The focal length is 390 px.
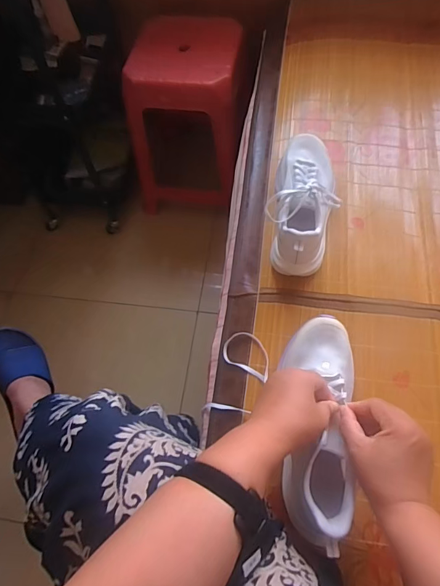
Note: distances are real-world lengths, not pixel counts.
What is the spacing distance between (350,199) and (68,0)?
42.12 inches

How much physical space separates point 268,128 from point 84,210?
0.801 m

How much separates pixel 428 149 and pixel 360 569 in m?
0.731

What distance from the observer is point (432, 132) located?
2.606ft

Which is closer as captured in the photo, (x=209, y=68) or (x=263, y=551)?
(x=263, y=551)

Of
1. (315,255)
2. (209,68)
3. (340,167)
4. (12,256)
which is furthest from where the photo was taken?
(12,256)

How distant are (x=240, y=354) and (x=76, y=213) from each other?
101.3 centimetres

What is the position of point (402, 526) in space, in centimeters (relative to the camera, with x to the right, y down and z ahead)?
(16.9, 21.7, 36.4)

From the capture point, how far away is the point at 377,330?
1.984 feet

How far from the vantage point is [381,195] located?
725 millimetres

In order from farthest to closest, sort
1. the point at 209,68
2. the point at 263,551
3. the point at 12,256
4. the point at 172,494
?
1. the point at 12,256
2. the point at 209,68
3. the point at 263,551
4. the point at 172,494

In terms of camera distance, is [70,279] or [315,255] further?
[70,279]

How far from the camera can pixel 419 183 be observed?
742 millimetres

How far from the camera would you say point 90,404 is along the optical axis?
0.452 meters

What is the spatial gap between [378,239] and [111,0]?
1156 mm

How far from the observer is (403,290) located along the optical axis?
2.078 ft

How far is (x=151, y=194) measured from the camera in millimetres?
1330

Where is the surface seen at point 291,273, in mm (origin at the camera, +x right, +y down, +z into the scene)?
(111, -30, 615)

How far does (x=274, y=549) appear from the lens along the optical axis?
1.267 feet

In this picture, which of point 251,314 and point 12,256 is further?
point 12,256

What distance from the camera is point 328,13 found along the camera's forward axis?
39.49 inches

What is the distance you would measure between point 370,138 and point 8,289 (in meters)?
1.146

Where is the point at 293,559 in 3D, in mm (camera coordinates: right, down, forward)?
(73, 268, 395)
